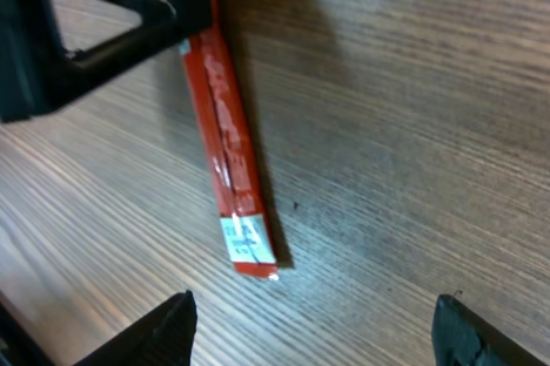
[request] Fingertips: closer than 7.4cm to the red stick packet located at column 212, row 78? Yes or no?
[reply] No.
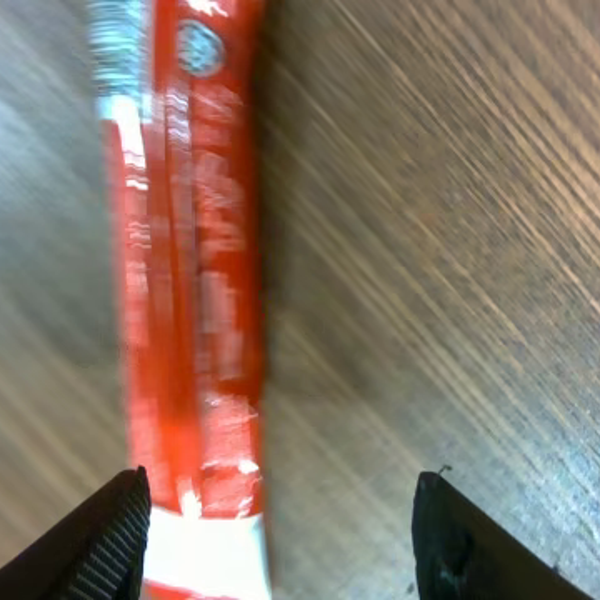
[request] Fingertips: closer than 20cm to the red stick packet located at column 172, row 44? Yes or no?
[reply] Yes.
